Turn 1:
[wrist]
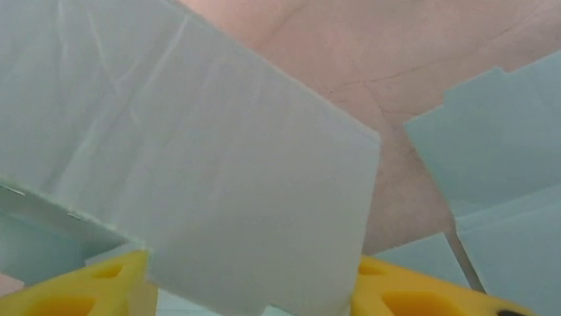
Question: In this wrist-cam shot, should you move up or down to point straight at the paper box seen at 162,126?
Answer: Up.

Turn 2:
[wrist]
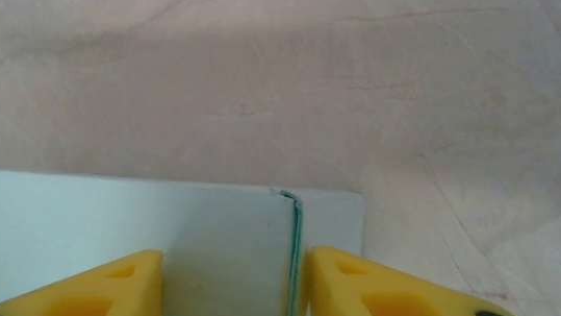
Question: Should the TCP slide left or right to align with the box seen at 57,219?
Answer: Left.

